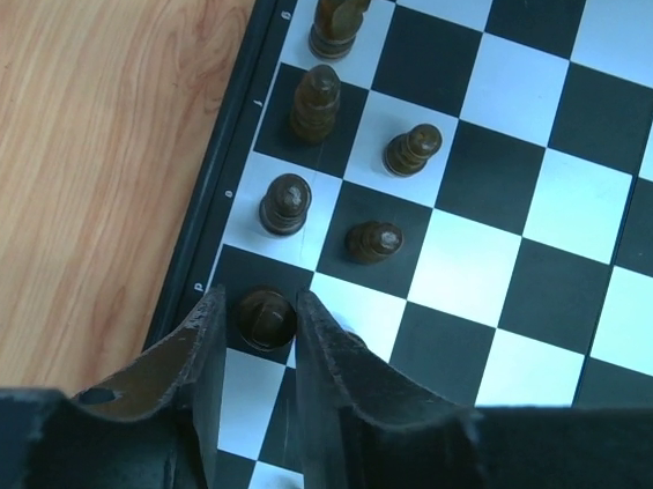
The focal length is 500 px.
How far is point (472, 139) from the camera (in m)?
0.188
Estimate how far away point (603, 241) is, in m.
0.188
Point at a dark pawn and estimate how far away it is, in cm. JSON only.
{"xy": [412, 147], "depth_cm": 16.3}
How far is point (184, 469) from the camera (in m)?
0.068
